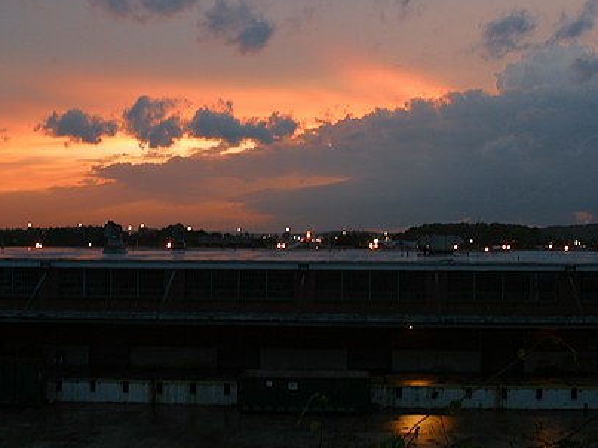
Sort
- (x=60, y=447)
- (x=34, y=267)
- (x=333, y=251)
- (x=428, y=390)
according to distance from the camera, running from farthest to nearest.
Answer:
(x=333, y=251) > (x=34, y=267) > (x=428, y=390) > (x=60, y=447)

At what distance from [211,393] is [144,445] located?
26.1ft

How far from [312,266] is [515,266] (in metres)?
11.8

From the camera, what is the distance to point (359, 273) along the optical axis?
44799 mm

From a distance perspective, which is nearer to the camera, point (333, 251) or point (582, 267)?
point (582, 267)

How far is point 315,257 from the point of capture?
53.7 metres

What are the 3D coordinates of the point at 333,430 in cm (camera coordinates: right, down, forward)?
(164, 986, 3646)

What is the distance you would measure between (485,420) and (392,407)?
4983 millimetres

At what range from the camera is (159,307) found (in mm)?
45725

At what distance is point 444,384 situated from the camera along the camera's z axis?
133 feet

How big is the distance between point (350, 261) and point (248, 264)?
627cm

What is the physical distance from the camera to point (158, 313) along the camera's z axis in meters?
44.2

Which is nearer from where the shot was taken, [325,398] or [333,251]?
[325,398]

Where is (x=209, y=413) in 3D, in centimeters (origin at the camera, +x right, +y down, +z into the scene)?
(-460, 984, 4010)

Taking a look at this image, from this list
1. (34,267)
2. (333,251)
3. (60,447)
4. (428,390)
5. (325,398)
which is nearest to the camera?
(325,398)

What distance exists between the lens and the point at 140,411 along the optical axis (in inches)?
1589

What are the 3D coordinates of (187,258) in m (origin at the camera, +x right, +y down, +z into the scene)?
(-7.24, 2.29, 50.36)

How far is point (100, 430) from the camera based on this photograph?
120 feet

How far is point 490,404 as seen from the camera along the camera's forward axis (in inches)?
1589

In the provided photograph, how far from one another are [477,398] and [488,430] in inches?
157

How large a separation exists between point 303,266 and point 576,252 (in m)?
34.6

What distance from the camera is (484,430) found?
1409 inches

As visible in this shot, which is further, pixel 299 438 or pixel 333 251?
pixel 333 251
